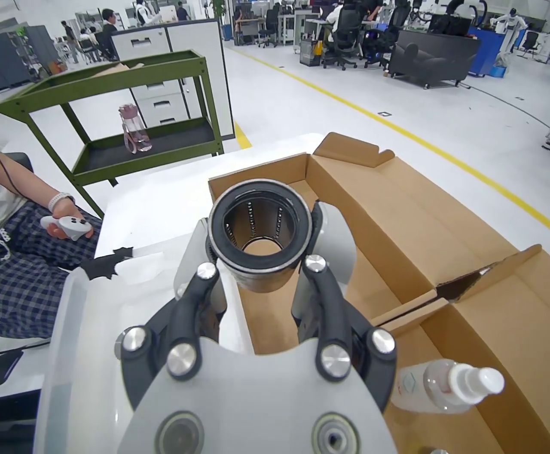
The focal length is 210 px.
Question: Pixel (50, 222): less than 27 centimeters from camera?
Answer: no

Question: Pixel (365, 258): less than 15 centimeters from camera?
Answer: no

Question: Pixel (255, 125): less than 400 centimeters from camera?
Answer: yes

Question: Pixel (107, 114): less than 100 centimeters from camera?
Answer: no

